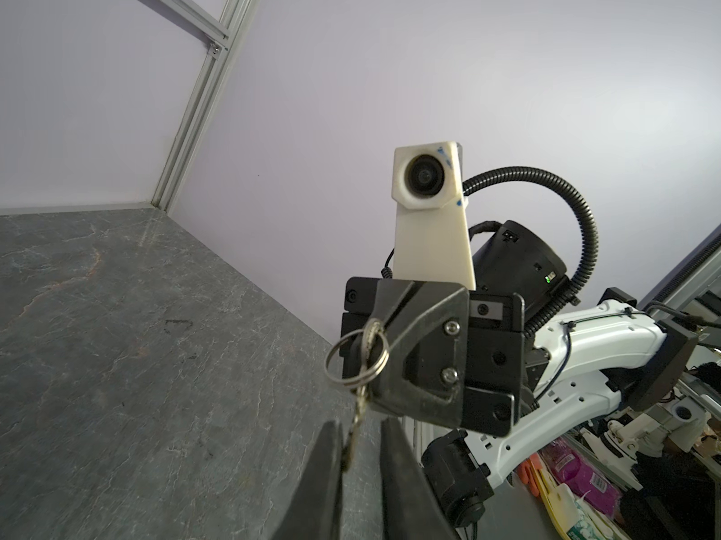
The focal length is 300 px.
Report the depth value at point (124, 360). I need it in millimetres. The camera is 387 mm from point (124, 360).
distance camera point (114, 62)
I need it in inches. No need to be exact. Roughly 20 in from the viewpoint.
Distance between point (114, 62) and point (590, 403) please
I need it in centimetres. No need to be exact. About 86 cm, straight-line.
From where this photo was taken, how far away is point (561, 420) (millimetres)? Approximately 385 mm.
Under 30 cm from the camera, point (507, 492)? nope
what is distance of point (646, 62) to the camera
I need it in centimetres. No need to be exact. Depth: 54 cm.
